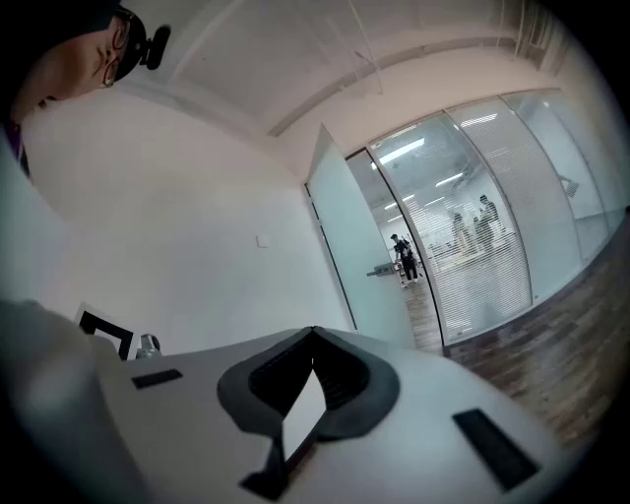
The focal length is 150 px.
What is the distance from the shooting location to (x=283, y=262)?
1079 millimetres

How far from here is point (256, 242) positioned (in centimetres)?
92.7

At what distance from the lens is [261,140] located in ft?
4.890

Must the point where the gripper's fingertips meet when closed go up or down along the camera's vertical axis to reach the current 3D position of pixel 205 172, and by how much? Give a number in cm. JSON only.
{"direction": "up", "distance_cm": 54.1}

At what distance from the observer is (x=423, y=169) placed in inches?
47.11

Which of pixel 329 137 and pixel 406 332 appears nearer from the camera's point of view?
pixel 406 332

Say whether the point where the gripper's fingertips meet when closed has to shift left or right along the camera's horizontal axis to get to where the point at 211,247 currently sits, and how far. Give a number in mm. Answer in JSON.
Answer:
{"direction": "left", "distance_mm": 510}

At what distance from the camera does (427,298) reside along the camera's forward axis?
1206mm

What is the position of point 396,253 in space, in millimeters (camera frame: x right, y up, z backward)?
(798, -20, -1350)

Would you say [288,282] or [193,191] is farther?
[288,282]

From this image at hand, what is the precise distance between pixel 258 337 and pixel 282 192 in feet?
4.203

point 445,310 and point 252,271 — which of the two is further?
point 445,310

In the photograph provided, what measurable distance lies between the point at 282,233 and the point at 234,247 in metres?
0.465

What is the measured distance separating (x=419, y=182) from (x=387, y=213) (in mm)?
464

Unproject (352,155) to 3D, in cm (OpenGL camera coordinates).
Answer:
(45.1, 113.9, -154.8)

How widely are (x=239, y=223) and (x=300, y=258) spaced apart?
0.589m

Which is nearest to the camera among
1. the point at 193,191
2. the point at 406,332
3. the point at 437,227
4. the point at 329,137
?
the point at 193,191

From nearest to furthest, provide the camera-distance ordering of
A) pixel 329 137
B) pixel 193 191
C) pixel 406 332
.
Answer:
pixel 193 191 → pixel 406 332 → pixel 329 137

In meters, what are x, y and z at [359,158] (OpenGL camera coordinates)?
(0.518, 1.063, -1.510)

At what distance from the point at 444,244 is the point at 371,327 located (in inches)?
40.94

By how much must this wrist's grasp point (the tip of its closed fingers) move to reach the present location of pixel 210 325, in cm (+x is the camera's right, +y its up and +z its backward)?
(-44.2, -26.5, -41.7)

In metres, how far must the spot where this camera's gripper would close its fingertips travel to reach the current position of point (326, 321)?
1.272

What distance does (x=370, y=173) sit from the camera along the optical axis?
1459 mm

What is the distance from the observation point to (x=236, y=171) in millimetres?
976

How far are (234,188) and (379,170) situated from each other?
1.415 metres

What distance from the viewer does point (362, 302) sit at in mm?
1304

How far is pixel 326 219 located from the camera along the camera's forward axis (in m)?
1.596
